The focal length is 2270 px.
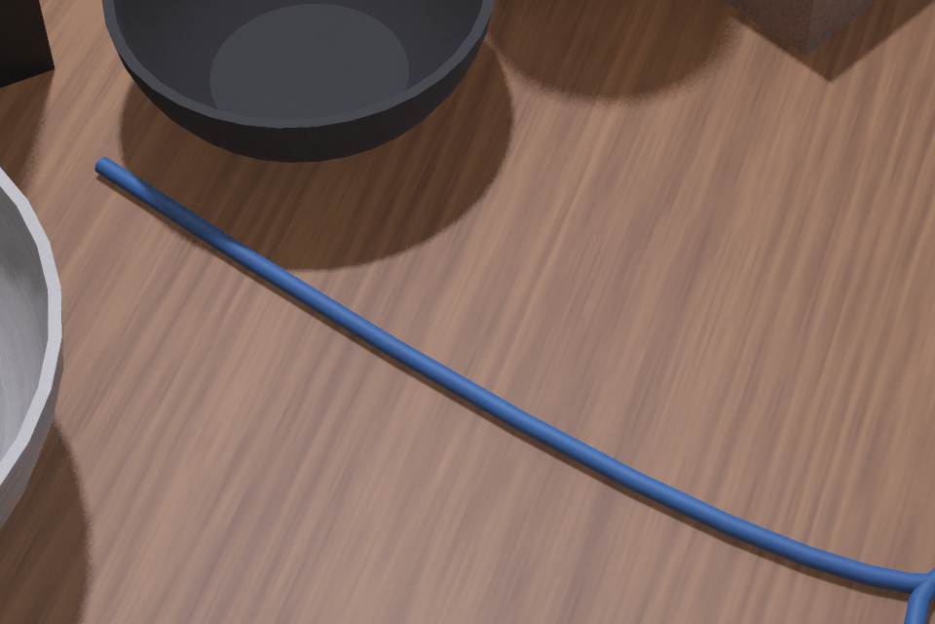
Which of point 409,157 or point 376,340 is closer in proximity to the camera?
point 376,340

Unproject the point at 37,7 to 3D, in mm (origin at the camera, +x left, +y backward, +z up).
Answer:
(118, -622, 83)

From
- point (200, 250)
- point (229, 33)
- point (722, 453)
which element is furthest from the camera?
point (229, 33)

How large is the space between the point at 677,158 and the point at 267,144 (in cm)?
11.4

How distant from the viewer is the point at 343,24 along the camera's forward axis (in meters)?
0.644

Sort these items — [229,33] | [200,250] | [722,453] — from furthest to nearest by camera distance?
[229,33] > [200,250] > [722,453]

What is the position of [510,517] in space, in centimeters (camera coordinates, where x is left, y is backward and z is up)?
(-1.0, -54.6, -4.9)

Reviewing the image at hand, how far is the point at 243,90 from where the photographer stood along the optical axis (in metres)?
0.629

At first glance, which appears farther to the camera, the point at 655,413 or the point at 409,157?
the point at 409,157

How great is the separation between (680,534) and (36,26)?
0.757 feet

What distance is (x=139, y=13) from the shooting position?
62.0 cm

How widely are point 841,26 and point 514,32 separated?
93 mm

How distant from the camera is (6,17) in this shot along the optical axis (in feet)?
2.031

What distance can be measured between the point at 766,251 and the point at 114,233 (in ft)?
0.566

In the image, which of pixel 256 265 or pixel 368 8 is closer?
pixel 256 265

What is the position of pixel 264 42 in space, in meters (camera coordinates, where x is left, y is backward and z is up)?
(0.057, -0.640, 0.076)

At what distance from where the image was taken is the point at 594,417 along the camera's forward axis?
1.850 ft

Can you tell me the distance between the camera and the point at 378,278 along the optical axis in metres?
0.592

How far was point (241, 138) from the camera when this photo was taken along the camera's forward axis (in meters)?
0.580

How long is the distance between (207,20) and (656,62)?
4.99 inches

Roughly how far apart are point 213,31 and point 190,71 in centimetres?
1.8

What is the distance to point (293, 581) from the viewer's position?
537mm

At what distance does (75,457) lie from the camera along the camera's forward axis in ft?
1.836
